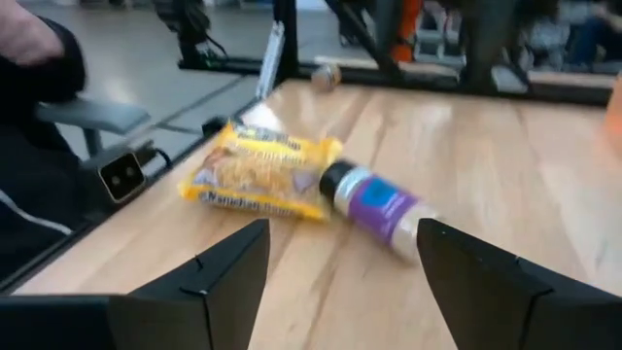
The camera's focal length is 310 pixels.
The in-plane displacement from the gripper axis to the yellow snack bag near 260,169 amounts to 6.1 centimeters left and 4.5 centimeters down.
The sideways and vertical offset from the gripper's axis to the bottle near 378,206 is 4.3 centimeters right and 5.8 centimeters down.
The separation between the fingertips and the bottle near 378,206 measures 15.4 centimeters.
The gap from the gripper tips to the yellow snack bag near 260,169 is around 20.4 centimeters.
